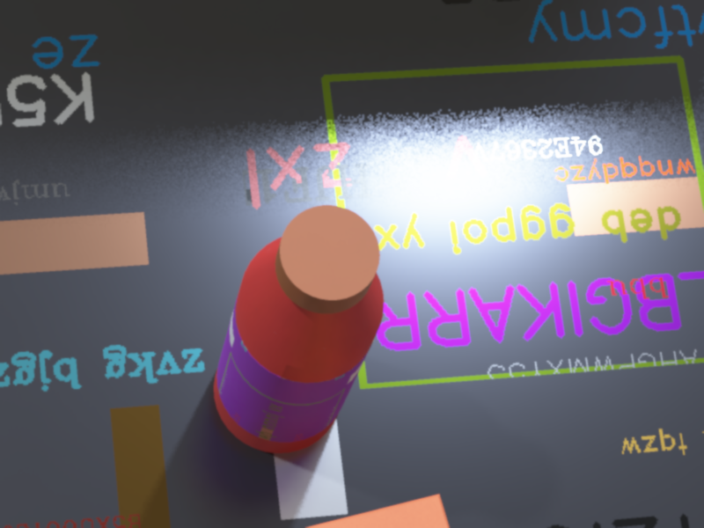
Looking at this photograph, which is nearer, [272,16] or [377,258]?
[377,258]

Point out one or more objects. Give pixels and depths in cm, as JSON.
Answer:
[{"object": "bottle", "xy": [300, 331], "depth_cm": 70.9}]

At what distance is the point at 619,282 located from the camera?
0.857 meters

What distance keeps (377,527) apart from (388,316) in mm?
106

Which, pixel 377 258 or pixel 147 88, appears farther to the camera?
pixel 147 88

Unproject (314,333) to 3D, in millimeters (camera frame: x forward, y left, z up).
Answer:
(709, 11, -21)

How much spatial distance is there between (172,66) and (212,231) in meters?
0.066

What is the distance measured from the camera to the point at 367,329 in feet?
2.367

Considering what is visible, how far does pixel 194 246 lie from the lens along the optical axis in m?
0.839

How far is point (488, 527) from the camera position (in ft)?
2.687

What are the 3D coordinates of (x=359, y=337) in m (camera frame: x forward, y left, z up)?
(0.720, -0.002, -0.023)

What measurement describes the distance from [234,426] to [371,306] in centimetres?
11.2

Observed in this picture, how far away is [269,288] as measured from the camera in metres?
0.709

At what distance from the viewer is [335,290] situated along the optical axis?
2.250 feet

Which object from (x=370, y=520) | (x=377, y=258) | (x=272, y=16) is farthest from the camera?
(x=272, y=16)

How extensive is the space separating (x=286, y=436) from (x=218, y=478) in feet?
0.108

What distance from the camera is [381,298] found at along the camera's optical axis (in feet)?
2.393

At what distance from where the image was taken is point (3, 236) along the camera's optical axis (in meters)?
0.831
